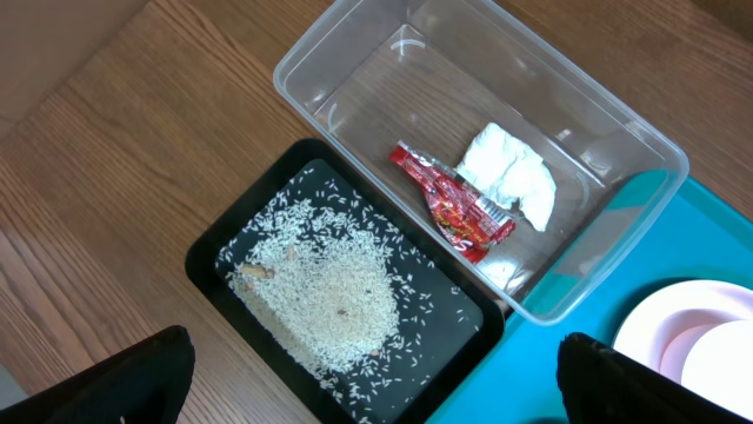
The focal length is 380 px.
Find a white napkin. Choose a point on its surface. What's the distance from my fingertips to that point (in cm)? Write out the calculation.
Where the fingertips would meet: at (374, 349), depth ≈ 9.5 cm
White napkin: at (502, 169), depth ≈ 37.2 cm
Ahead = object depth - fingertip depth = 37.2 - 9.5 = 27.7 cm
Right of the fingertips ≈ 12.2 cm
Down from the fingertips ≈ -7.7 cm
Straight-line distance = √(ahead² + right² + down²) = √(27.7² + 12.2² + (-7.7)²) = 31.2 cm
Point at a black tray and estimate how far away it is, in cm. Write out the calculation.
Position in the image: (455, 360)
Edges: (243, 195), (445, 398)
Apparent span = √((445 - 243)² + (398 - 195)²) = 286 px
Actual span ≈ 28.4 cm
Distance = focal length × actual span / apparent span = 380 × 28.4 / 286 = 37.7 cm
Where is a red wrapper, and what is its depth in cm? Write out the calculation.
Position in the image: (477, 224)
Edges: (397, 146), (495, 243)
Apparent span = √((495 - 397)² + (243 - 146)²) = 138 px
Actual span ≈ 13.2 cm
Distance = focal length × actual span / apparent span = 380 × 13.2 / 138 = 36.3 cm
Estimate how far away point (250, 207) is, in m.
0.41
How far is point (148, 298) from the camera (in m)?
0.41
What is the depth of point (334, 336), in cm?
39.1
